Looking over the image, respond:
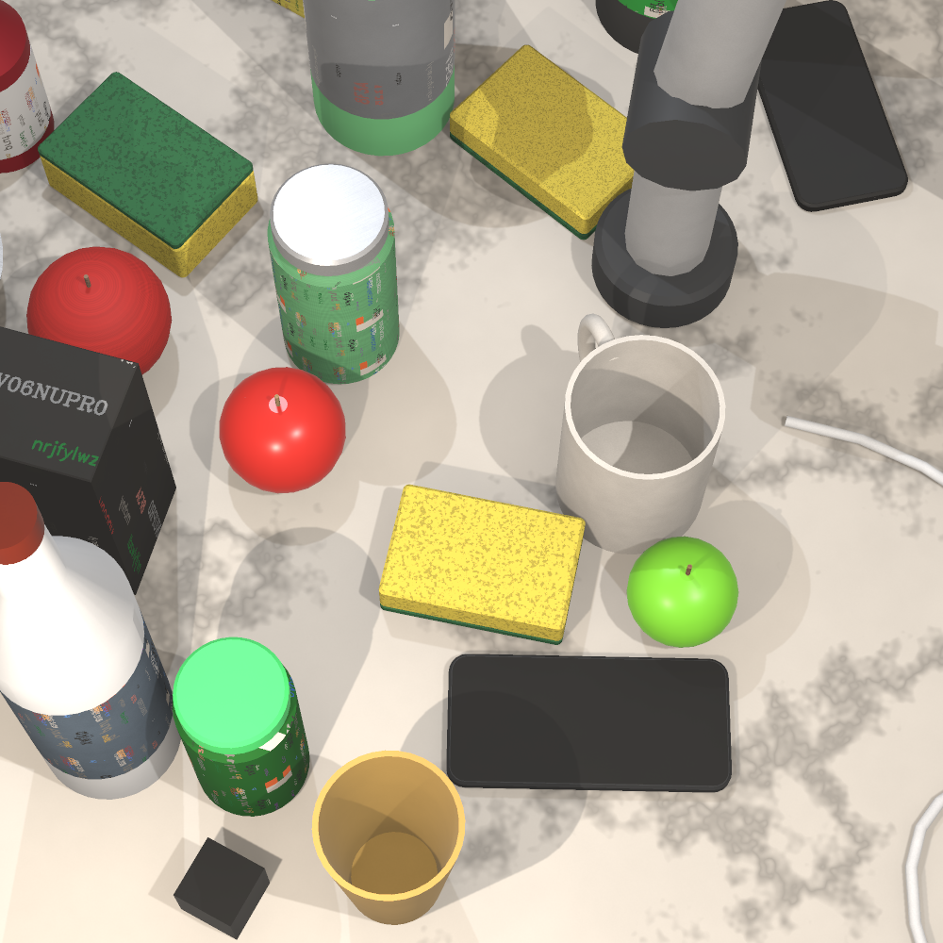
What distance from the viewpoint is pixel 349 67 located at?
46.57 inches

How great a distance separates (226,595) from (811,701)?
328 millimetres

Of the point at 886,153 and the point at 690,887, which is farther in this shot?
the point at 886,153

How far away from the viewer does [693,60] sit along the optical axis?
1.002 m

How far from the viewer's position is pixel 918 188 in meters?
1.256

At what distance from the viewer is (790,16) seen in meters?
1.297

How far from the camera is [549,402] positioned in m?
1.194

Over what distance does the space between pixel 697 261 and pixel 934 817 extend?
1.118ft

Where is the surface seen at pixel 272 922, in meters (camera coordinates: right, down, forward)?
(-0.104, 0.235, 1.069)

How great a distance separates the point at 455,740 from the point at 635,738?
0.096 m

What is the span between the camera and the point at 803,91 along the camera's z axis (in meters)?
1.274

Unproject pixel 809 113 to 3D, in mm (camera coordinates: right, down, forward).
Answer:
(209, -221, 1268)

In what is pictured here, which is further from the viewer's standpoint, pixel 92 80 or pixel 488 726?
pixel 92 80

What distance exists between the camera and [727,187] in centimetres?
125.5

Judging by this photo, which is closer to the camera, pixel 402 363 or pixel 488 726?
pixel 488 726

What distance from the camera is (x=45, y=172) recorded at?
4.051 feet

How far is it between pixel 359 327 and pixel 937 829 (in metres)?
0.414
